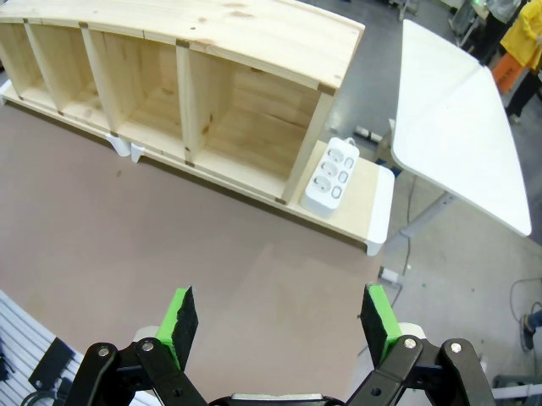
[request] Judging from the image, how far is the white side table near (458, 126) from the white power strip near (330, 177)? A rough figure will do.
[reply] 70 centimeters
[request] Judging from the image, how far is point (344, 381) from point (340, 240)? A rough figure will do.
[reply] 28 centimeters
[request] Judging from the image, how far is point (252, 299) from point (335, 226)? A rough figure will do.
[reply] 21 centimeters
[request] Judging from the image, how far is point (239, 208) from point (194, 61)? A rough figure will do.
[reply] 31 centimeters
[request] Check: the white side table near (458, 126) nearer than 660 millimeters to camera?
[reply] No
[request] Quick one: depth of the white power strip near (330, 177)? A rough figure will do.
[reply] 58 centimeters
